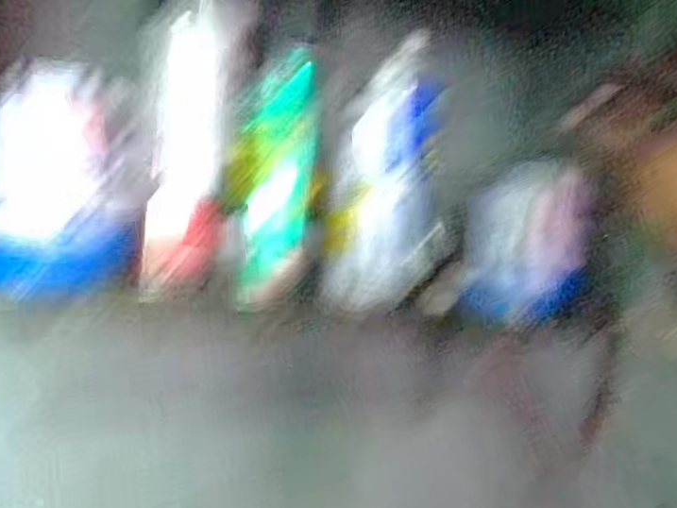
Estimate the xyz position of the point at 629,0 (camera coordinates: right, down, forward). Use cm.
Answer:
(19.2, -16.8, 39.7)

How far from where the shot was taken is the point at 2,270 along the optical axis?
0.335m

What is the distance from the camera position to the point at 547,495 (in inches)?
26.27

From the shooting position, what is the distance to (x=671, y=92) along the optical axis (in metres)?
0.365

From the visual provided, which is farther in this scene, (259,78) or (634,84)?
(259,78)

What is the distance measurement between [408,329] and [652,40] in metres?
0.300

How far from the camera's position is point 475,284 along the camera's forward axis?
0.510 metres

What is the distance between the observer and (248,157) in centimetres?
43.1

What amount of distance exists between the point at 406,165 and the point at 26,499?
408mm

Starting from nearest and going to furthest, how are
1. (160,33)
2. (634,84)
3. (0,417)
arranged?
(634,84) < (160,33) < (0,417)

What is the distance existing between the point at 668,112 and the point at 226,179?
0.294 meters

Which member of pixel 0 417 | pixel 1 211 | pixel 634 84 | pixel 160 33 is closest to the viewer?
pixel 1 211

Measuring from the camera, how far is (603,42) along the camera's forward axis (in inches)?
16.42

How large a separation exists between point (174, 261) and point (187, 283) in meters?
0.019

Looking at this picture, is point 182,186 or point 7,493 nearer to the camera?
point 182,186

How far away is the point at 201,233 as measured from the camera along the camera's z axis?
43.2 centimetres

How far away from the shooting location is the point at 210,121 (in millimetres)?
442

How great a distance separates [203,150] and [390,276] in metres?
0.167

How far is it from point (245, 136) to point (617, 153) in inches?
10.25

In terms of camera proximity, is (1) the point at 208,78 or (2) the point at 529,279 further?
(2) the point at 529,279

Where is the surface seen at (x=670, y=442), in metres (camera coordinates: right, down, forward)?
(0.281, 0.159, 0.507)

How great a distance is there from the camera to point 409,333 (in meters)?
0.555

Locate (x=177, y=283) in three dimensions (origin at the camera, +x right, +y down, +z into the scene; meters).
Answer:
(-0.114, 0.021, 0.434)
